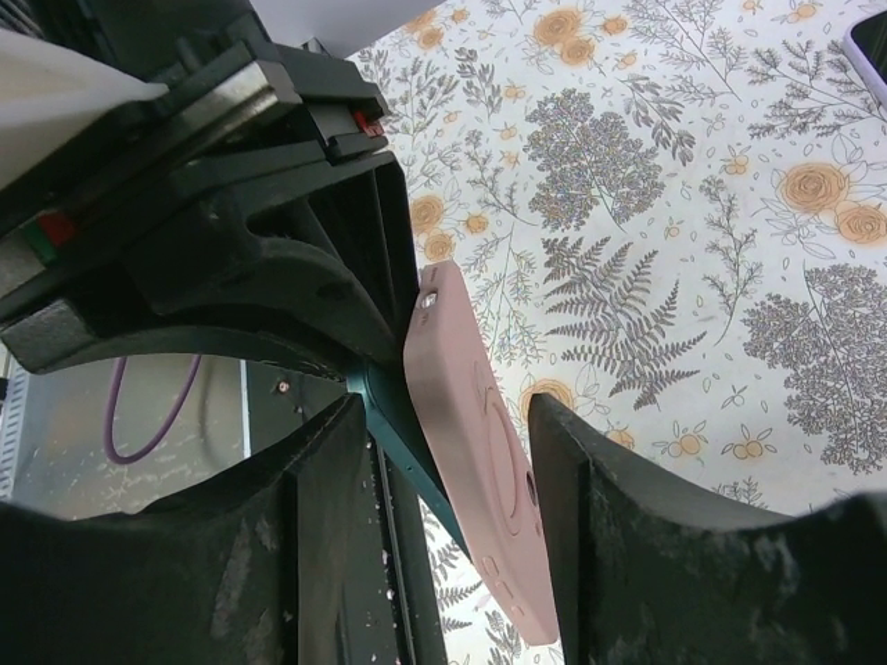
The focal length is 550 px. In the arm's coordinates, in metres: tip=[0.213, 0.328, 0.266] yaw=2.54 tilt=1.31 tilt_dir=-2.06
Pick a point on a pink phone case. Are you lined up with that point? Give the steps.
Pink phone case: at (478, 456)
Where the gripper would land if it went straight down: (447, 412)
Error right in the picture ≈ 0.001 m
Error up in the picture ≈ -0.009 m
Picture right, in the arm's axes = (cos(yaw), sin(yaw)) = (cos(2.54), sin(2.54)) = (-0.824, 0.566)
Picture up, in the arm's axes = (-sin(yaw), cos(yaw)) = (-0.566, -0.824)
Move = error right × picture right + error up × picture up = 0.001 × (-0.824, 0.566) + (-0.009) × (-0.566, -0.824) = (0.004, 0.008) m
Target = tip + move = (0.213, 0.328) + (0.004, 0.008) = (0.217, 0.336) m
Length of the move = √(0.004² + 0.008²) = 0.009 m
Lined up (within 0.02 m)? 0.009 < 0.02, so yes
